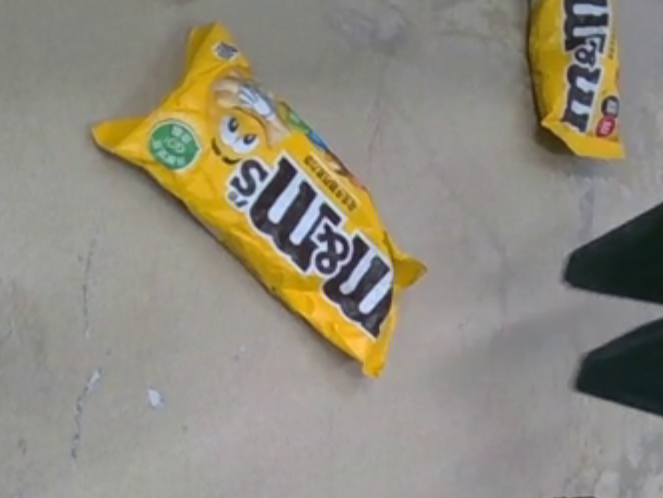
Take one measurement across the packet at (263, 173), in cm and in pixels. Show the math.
Physical span ≈ 10.7 cm
Edge pixels: (171, 95), (399, 289)
Span in pixels = sqrt((399 - 171)^2 + (289 - 95)^2) = 299 px
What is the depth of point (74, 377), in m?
0.256
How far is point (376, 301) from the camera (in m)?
0.318
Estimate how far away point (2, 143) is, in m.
0.251
